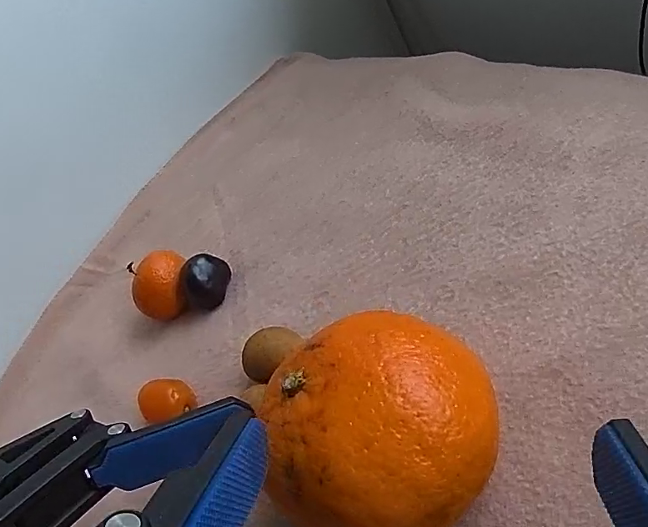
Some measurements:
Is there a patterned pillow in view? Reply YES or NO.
NO
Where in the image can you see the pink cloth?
(590, 229)
